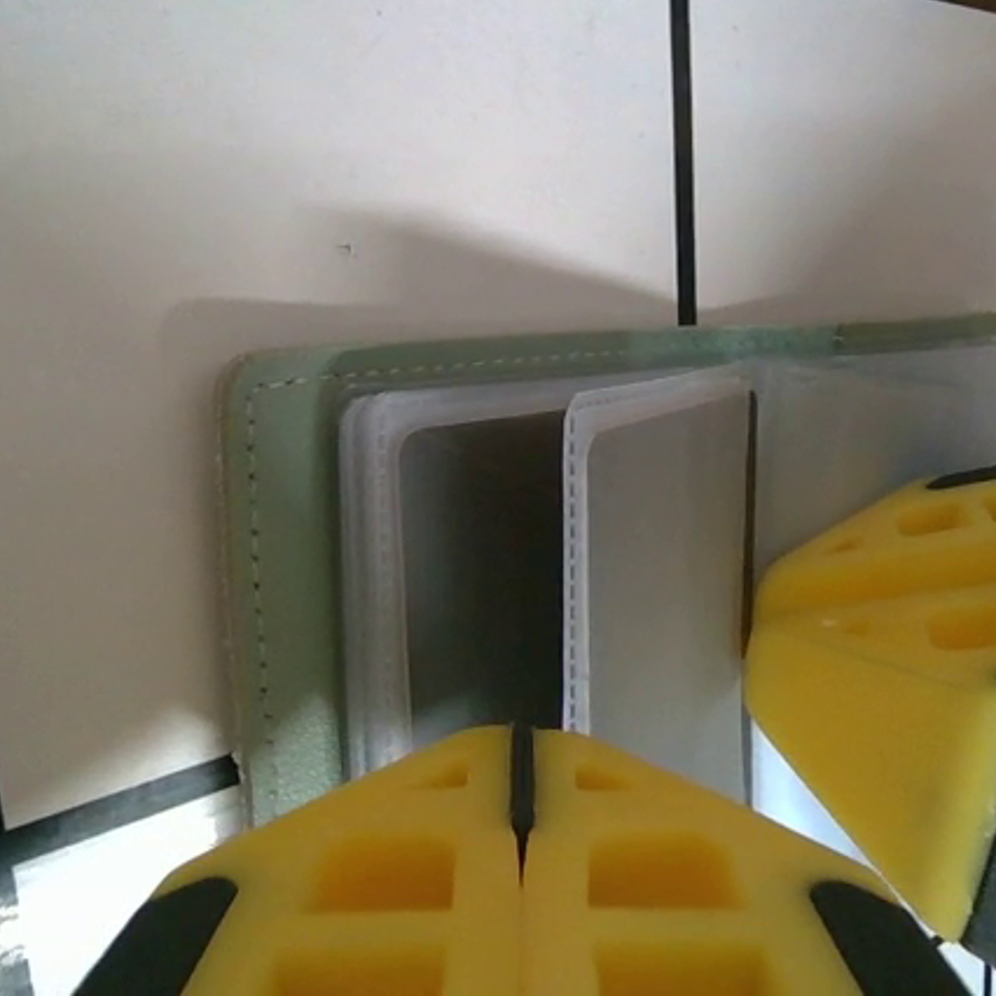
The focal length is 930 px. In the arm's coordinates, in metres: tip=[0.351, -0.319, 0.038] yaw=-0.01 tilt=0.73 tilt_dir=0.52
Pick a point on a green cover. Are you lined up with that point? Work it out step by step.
Green cover: at (284, 400)
Going straight down, the gripper lands at: (431, 720)
Gap right in the image ~ -0.012 m
Gap up in the image ~ 0.037 m
Image right, in the arm's axes = (cos(yaw), sin(yaw)) = (cos(-0.01), sin(-0.01)) = (1.000, -0.010)
Image up, in the arm's axes = (-sin(yaw), cos(yaw)) = (0.010, 1.000)
Move = gap right * image right + gap up * image up = -0.012 * (1.000, -0.010) + 0.037 * (0.010, 1.000) = (-0.012, 0.037) m
New position = tip + move = (0.351, -0.319) + (-0.012, 0.037) = (0.339, -0.282) m
Distance to move = sqrt((-0.012)**2 + 0.037**2) = 0.039 m
Lined up (within 0.02 m)? 0.039 >= 0.02, so no
